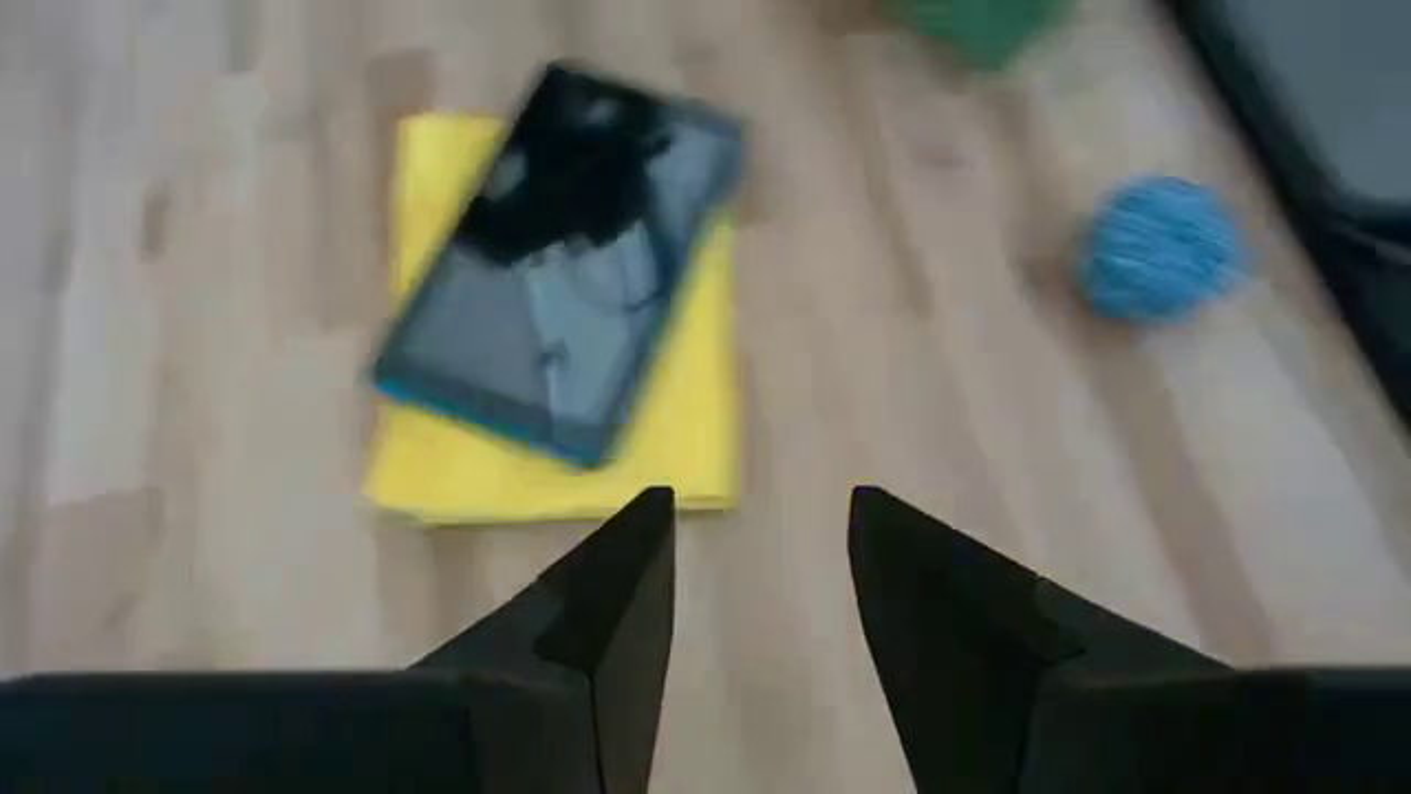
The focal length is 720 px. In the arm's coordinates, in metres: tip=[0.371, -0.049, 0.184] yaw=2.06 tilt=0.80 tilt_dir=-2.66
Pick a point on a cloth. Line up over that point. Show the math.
Cloth: pixel (666, 433)
Where the gripper would land: (729, 655)
Offset right in the picture: about -0.026 m
Offset up in the picture: about 0.084 m
Picture right, in the arm's axes = (cos(yaw), sin(yaw)) = (cos(2.06), sin(2.06)) = (-0.470, 0.883)
Picture up, in the arm's axes = (-sin(yaw), cos(yaw)) = (-0.883, -0.470)
Move = offset right * picture right + offset up * picture up = -0.026 * (-0.470, 0.883) + 0.084 * (-0.883, -0.470) = (-0.062, -0.062) m
New position = tip + move = (0.371, -0.049) + (-0.062, -0.062) = (0.309, -0.111) m
Length of the move = sqrt((-0.062)^2 + (-0.062)^2) = 0.088 m
Lined up already (within 0.02 m)? 0.088 >= 0.02, so no
